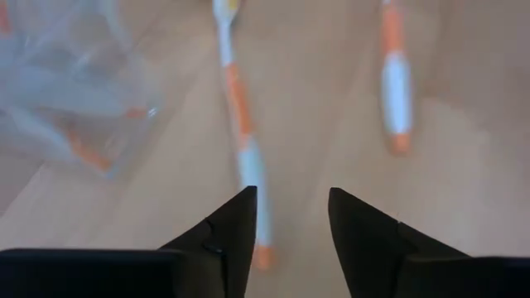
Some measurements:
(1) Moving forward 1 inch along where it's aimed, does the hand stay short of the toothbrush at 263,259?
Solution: No.
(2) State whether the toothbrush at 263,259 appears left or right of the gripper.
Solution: left
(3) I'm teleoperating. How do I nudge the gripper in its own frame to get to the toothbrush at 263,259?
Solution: Left 0.012 m / down 0.045 m / forward 0.015 m.
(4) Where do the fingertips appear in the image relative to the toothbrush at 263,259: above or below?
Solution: Above.
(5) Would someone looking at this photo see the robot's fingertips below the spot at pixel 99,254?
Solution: No.
